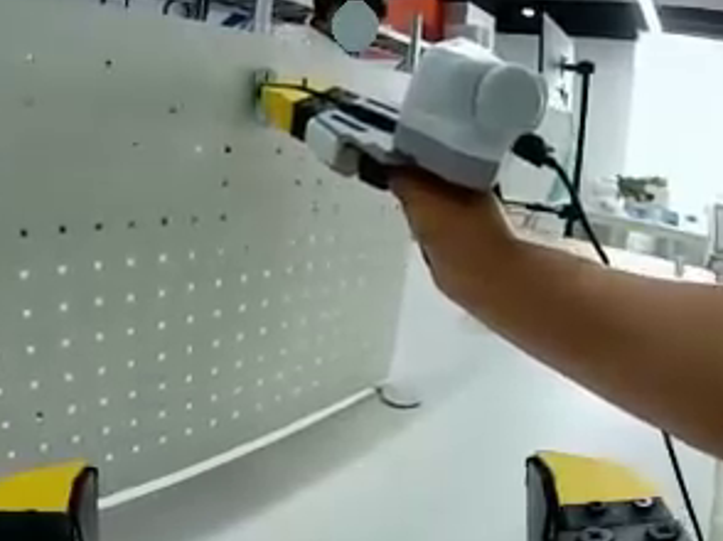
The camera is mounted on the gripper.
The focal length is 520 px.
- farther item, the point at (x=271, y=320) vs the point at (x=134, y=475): point at (x=271, y=320)
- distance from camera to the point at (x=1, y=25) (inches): 8
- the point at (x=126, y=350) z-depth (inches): 13
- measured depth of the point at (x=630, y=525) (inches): 3
